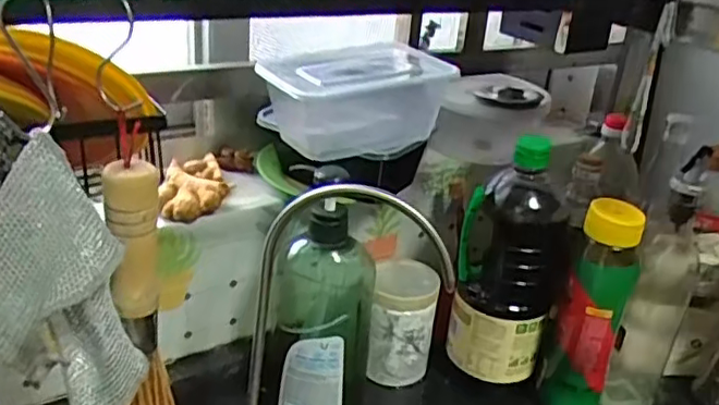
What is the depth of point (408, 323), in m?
0.72
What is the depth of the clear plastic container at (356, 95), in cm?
63.3
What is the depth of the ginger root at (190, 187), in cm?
65.2
